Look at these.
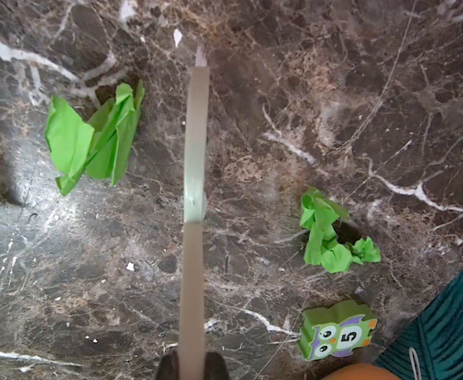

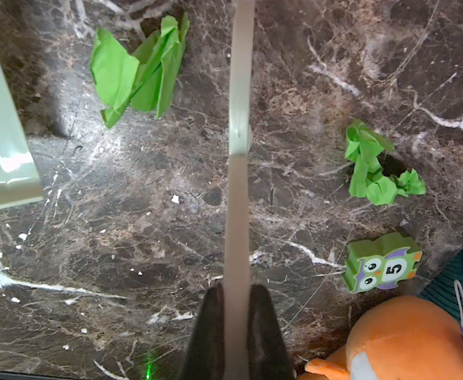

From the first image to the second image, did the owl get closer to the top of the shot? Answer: Yes
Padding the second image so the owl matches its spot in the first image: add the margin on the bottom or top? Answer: Top
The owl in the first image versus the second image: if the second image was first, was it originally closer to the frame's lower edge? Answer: No
